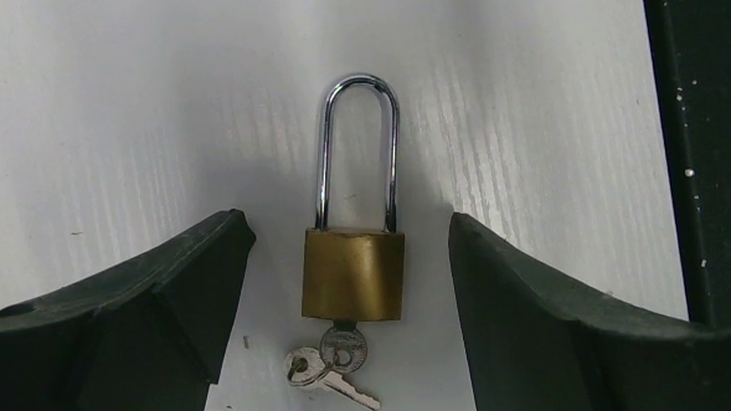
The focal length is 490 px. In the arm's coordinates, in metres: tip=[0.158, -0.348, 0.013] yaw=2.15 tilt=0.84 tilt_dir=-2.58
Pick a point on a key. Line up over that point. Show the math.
Key: pixel (307, 370)
Spot straight below the gripper: (345, 220)
Offset right in the picture: about -0.011 m
Offset up in the picture: about -0.049 m
Picture right, in the arm's axes = (cos(yaw), sin(yaw)) = (cos(2.15), sin(2.15)) = (-0.547, 0.837)
Picture up, in the arm's axes = (-sin(yaw), cos(yaw)) = (-0.837, -0.547)
Move = offset right * picture right + offset up * picture up = -0.011 * (-0.547, 0.837) + (-0.049) * (-0.837, -0.547) = (0.047, 0.018) m
New position = tip + move = (0.158, -0.348) + (0.047, 0.018) = (0.205, -0.330) m
Length of the move = sqrt(0.047^2 + 0.018^2) = 0.050 m
Lined up to begin with (within 0.02 m)? 0.050 >= 0.02, so no
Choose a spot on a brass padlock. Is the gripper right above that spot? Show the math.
Brass padlock: pixel (353, 275)
Spot straight below the gripper: (345, 220)
Offset right in the picture: about 0.003 m
Offset up in the picture: about -0.016 m
Picture right, in the arm's axes = (cos(yaw), sin(yaw)) = (cos(2.15), sin(2.15)) = (-0.547, 0.837)
Picture up, in the arm's axes = (-sin(yaw), cos(yaw)) = (-0.837, -0.547)
Move = offset right * picture right + offset up * picture up = 0.003 * (-0.547, 0.837) + (-0.016) * (-0.837, -0.547) = (0.012, 0.011) m
New position = tip + move = (0.158, -0.348) + (0.012, 0.011) = (0.170, -0.337) m
Length of the move = sqrt(0.012^2 + 0.011^2) = 0.016 m
Lined up (within 0.02 m)? 0.016 < 0.02, so yes
